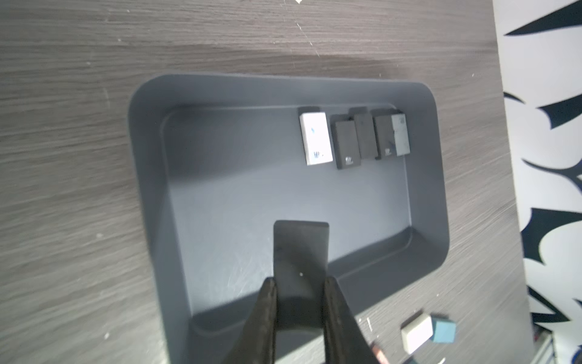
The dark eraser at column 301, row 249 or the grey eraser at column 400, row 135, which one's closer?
The nearer one is the dark eraser.

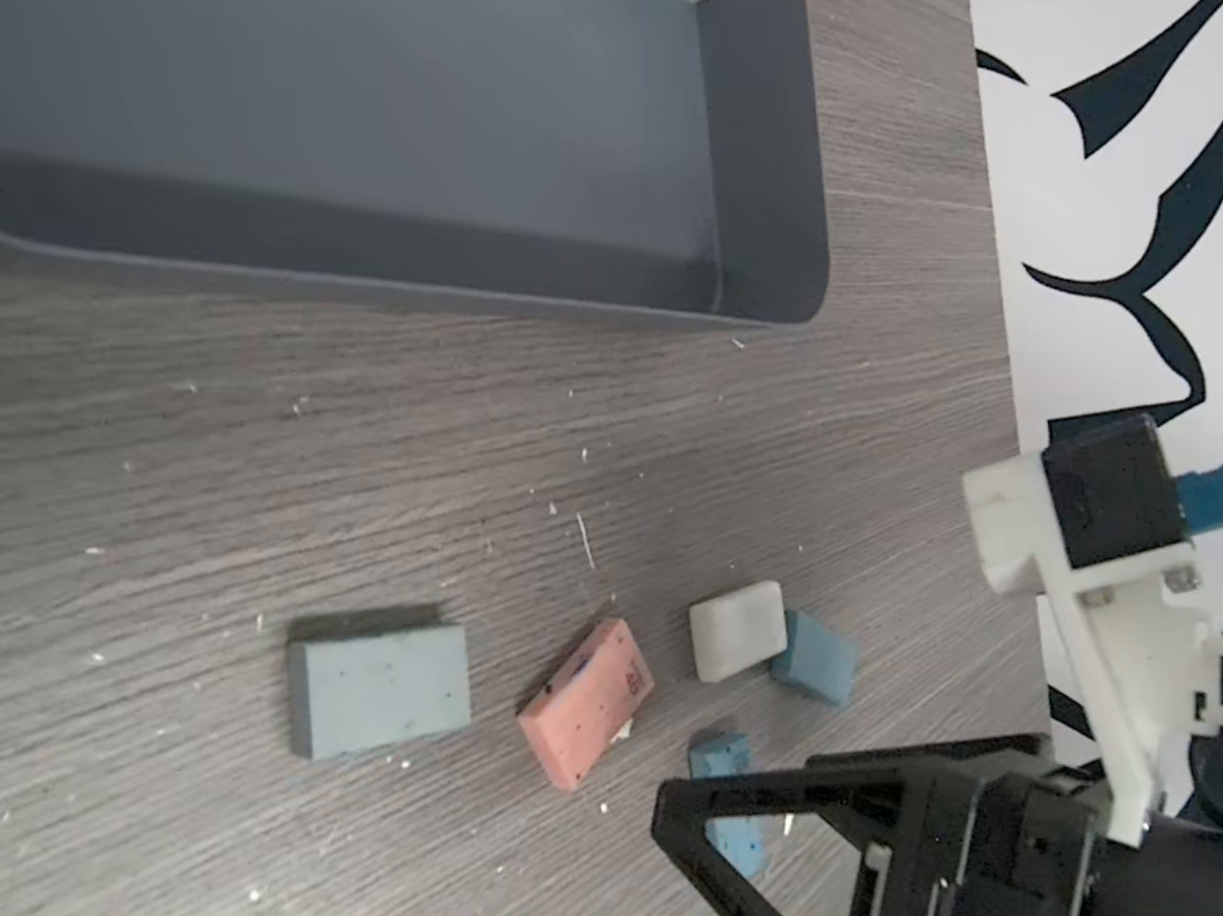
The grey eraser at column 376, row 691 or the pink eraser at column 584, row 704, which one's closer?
The nearer one is the grey eraser.

